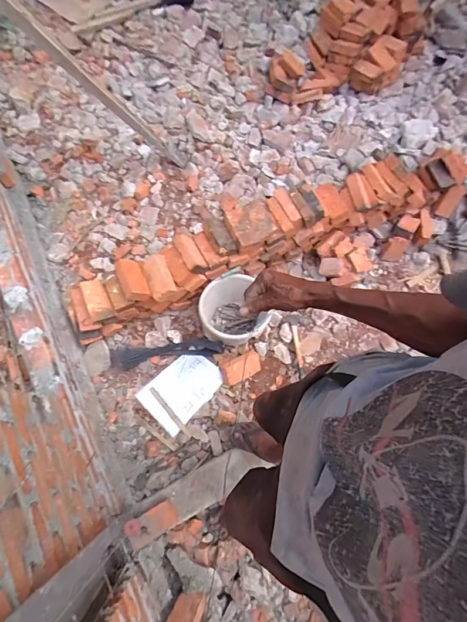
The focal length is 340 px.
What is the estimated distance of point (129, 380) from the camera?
52.07 inches

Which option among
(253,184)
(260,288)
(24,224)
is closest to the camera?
(260,288)

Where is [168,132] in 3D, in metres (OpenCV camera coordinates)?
(-0.327, -0.904, 1.710)

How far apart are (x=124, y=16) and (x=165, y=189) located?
3.803 feet

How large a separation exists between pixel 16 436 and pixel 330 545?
701 millimetres

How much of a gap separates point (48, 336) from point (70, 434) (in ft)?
1.27

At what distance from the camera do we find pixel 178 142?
1.70 meters

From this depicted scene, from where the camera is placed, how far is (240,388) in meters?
1.37

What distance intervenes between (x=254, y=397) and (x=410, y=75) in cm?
194.9

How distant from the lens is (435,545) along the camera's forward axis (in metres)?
0.20

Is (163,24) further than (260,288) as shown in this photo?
Yes

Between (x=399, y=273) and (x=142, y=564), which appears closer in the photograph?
(x=142, y=564)

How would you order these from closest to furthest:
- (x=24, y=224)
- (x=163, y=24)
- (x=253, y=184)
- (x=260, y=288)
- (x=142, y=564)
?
(x=260, y=288)
(x=142, y=564)
(x=24, y=224)
(x=253, y=184)
(x=163, y=24)

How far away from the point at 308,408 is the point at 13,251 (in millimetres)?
1266

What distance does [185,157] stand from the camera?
1.68m

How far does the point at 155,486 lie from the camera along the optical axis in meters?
1.22

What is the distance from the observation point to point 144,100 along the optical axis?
69.03 inches

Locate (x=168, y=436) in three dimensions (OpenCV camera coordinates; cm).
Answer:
(-24.5, 47.0, 127.2)

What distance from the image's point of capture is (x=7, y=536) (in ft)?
1.85

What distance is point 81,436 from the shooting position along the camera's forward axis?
3.574 feet

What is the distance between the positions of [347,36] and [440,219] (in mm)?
1042

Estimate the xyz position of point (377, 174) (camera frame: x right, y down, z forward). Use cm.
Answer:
(59.9, -56.7, 141.1)

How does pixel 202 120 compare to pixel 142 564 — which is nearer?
pixel 142 564
